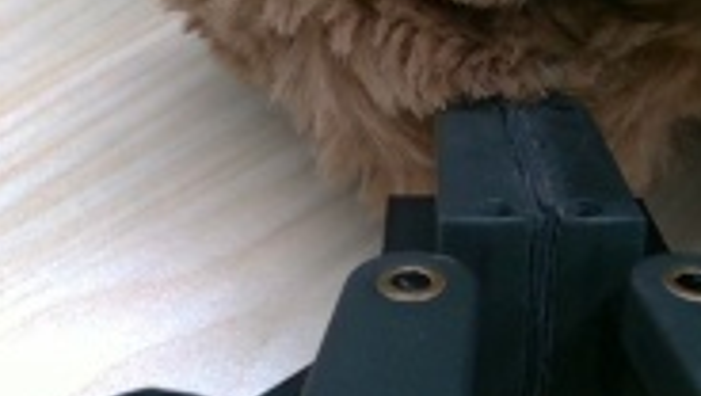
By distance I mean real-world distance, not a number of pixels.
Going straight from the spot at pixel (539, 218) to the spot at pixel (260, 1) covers 5 cm.
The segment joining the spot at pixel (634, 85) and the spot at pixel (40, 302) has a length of 11 cm.
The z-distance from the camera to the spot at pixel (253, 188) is 16 cm.
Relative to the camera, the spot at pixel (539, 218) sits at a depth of 8 cm.
